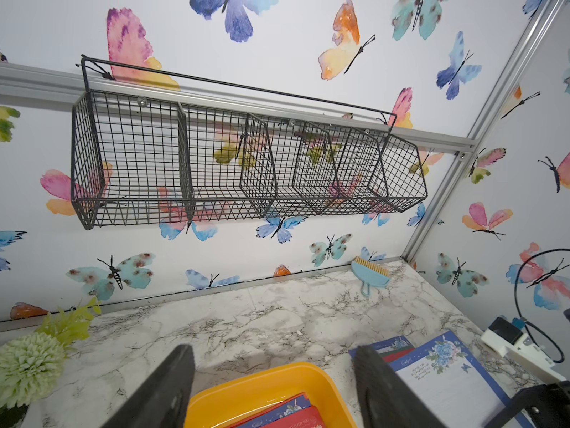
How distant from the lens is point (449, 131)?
0.680m

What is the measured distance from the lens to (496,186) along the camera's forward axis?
703 mm

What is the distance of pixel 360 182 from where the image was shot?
0.602m

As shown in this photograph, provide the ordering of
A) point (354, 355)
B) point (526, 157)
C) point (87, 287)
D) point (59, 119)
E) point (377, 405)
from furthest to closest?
1. point (526, 157)
2. point (354, 355)
3. point (87, 287)
4. point (59, 119)
5. point (377, 405)

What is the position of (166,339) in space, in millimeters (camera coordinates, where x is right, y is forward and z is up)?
(-230, 448, -228)

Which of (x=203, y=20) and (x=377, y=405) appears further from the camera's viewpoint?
(x=203, y=20)

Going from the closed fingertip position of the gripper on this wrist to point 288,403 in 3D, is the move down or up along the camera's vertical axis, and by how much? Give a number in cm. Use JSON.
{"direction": "down", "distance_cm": 25.2}

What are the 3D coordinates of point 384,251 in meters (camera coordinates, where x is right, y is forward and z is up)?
(0.349, 0.866, -0.124)

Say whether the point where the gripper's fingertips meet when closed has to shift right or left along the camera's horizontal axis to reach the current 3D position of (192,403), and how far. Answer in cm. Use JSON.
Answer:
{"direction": "left", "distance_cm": 12.4}

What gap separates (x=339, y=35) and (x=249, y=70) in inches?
6.67

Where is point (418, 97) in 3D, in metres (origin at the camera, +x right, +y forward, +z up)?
(0.305, 0.575, 0.250)

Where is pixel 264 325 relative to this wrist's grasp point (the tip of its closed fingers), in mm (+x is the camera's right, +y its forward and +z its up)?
(-42, 433, -180)

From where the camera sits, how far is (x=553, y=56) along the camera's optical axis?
1.964 ft

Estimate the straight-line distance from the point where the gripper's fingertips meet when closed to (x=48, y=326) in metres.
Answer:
0.369

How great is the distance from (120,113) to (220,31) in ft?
0.588

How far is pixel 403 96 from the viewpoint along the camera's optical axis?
55.4 centimetres

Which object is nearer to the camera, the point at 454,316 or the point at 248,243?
the point at 248,243

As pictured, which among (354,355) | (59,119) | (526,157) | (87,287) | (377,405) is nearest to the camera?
(377,405)

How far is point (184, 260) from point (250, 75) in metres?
0.359

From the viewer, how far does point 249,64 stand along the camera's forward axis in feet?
1.229

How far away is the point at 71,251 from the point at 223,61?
39.2 centimetres

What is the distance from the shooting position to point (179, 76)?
33.0 cm

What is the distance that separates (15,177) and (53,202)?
0.051 m

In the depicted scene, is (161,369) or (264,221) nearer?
(161,369)

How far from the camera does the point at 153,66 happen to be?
0.326 m

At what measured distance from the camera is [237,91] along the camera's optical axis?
38.2 centimetres

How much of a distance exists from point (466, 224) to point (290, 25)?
744 millimetres
